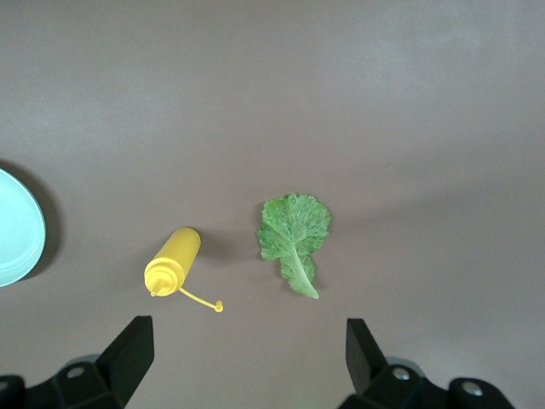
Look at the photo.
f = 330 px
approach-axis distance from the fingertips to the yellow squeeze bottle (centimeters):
22.8
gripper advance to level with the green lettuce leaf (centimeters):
35.2
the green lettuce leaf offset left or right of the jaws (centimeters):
4.5 right
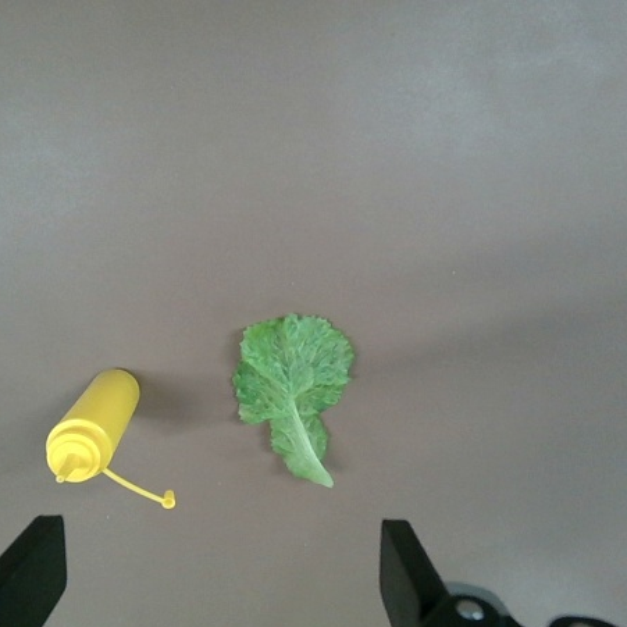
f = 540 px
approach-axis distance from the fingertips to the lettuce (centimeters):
34.9
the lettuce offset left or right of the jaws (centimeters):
4.1 right
